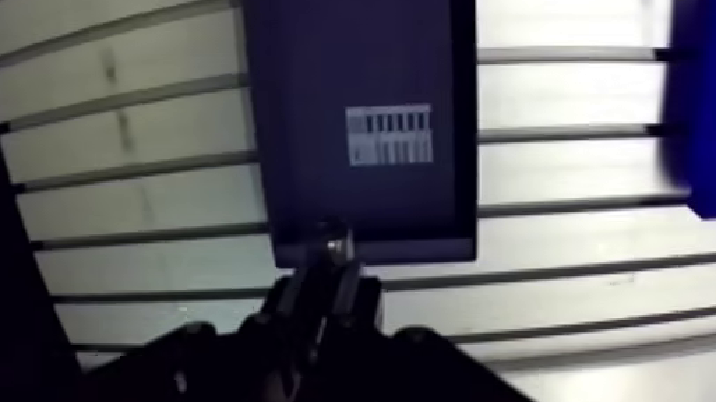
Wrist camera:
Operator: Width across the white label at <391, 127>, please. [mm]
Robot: 36 mm.
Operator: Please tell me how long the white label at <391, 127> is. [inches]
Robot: 2.0 in.
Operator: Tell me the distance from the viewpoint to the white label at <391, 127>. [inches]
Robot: 12.4 in.
